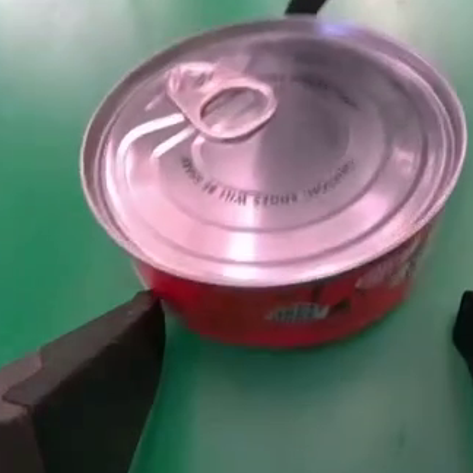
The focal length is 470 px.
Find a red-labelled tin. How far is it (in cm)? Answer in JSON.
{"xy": [275, 145], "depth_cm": 9.6}
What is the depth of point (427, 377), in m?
0.095
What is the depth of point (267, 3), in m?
0.177
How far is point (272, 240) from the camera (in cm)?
8.6
